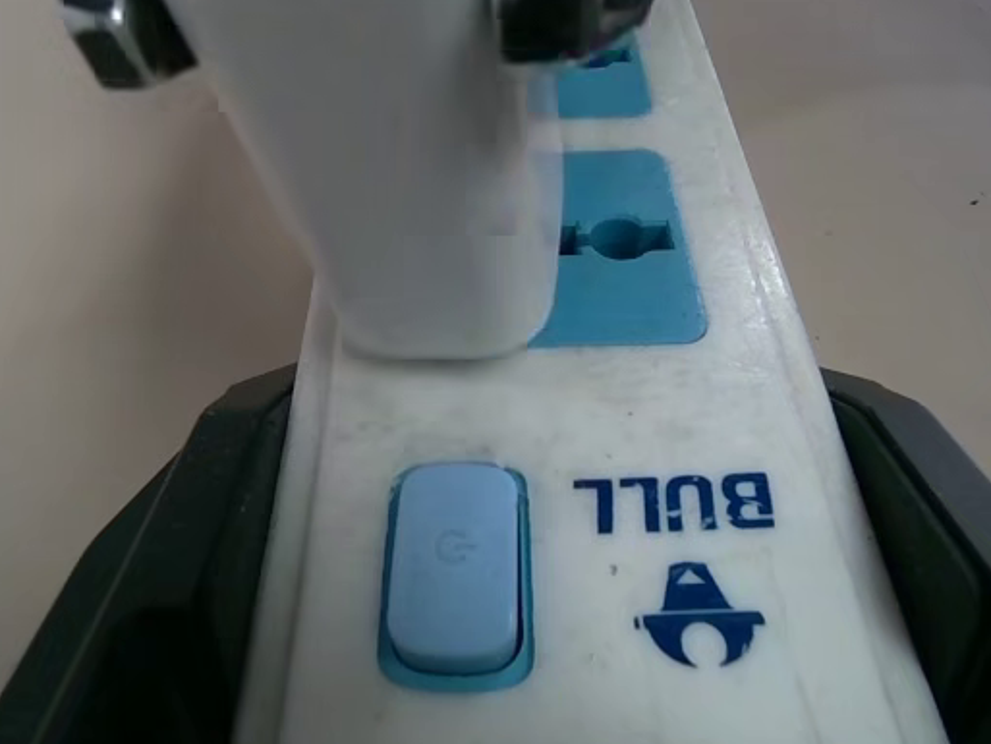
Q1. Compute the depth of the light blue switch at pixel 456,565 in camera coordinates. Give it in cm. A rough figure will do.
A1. Approximately 7 cm.

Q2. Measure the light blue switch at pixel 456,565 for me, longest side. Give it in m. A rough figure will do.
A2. Looks like 0.02 m.

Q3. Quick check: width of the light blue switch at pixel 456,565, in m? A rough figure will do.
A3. The light blue switch at pixel 456,565: about 0.01 m.

